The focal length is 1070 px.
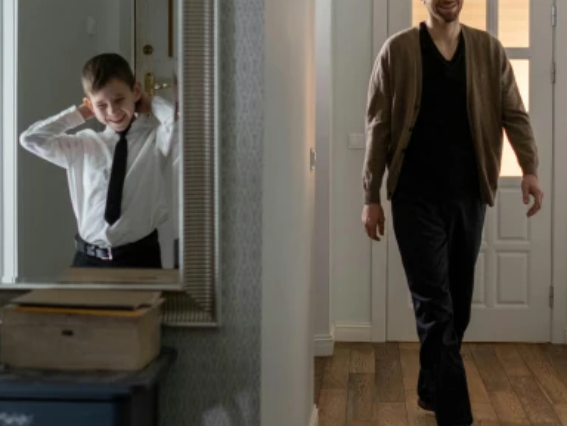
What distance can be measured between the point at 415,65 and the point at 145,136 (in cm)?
160

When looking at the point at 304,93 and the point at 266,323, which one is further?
the point at 304,93

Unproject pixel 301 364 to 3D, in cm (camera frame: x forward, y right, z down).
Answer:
(325, 6, 46)

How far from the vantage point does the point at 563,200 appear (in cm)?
507

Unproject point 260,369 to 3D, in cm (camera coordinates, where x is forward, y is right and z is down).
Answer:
(221, -5, 32)

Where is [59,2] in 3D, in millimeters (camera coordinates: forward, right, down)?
(2159, -446, -421)

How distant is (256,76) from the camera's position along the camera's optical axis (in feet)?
6.98

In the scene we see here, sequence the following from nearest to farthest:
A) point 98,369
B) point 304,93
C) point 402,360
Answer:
point 98,369, point 304,93, point 402,360

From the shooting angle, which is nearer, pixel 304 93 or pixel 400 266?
pixel 304 93

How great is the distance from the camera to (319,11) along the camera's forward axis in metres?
4.86

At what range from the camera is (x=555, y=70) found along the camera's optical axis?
16.5ft

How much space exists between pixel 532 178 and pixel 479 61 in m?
0.44

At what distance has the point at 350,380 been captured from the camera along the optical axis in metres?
4.50

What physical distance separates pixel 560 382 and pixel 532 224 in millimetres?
948

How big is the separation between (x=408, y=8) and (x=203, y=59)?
308 centimetres

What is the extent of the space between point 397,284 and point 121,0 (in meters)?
3.25

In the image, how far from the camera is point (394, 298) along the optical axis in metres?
5.19

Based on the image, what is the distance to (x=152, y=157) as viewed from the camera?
7.09 feet

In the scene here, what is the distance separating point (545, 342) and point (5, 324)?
367 cm

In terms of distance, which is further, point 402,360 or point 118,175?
point 402,360

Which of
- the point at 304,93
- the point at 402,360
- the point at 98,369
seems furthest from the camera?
the point at 402,360

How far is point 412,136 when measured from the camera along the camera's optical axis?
357 centimetres

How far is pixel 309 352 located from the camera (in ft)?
11.7
